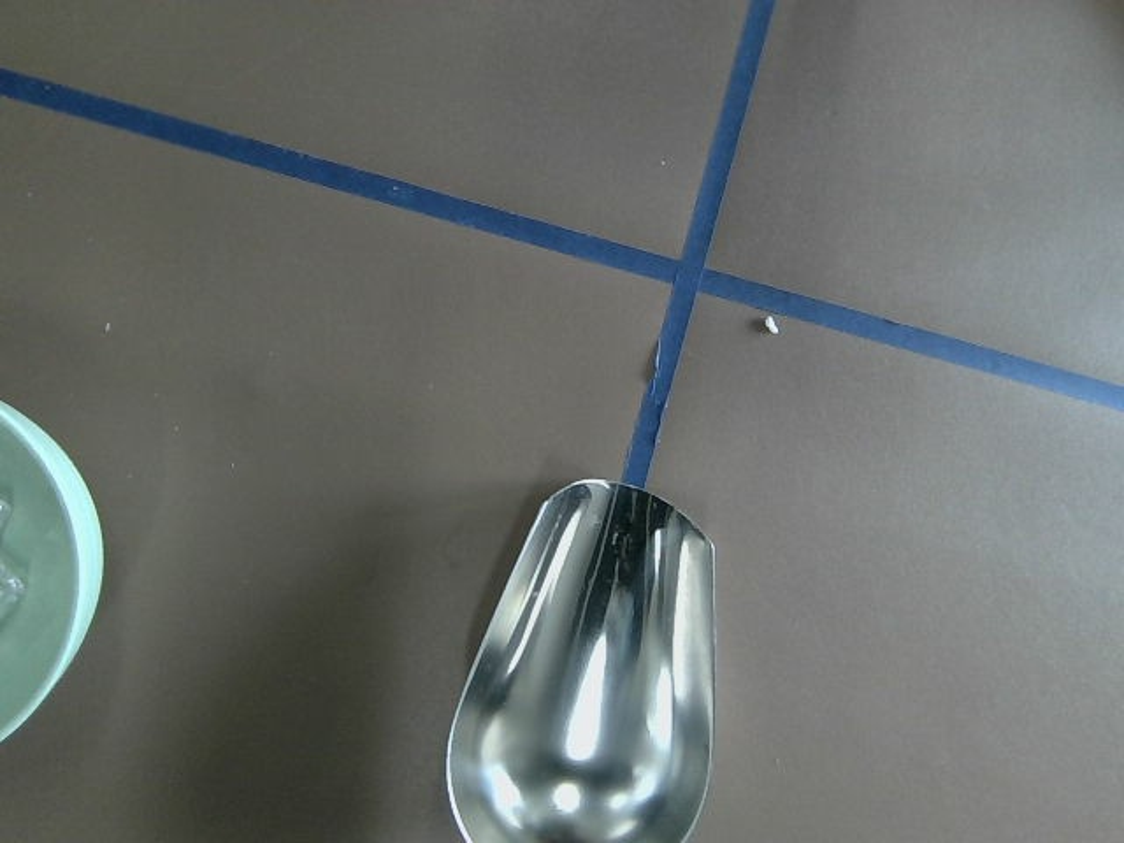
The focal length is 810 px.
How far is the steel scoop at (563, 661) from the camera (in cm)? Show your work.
Physical span ≈ 9.3 cm
Edge pixels: (475, 661), (713, 661)
Span in the image = 713 - 475 = 238 px
Distance = focal length · physical span / span in the image = 810 · 9.3 / 238 = 31.7 cm
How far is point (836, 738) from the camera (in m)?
0.340
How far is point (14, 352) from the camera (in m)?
0.310
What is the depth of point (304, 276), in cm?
31.8
